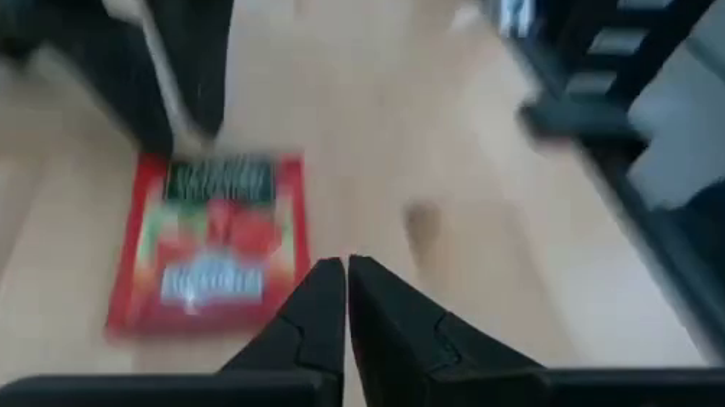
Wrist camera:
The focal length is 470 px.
How far does the hand have to reach forward to get level with the red packet? 4.5 centimeters in the pointing direction.
Q: lateral offset of the red packet from the end effector's fingertips. From here, 3.9 centimeters to the left.
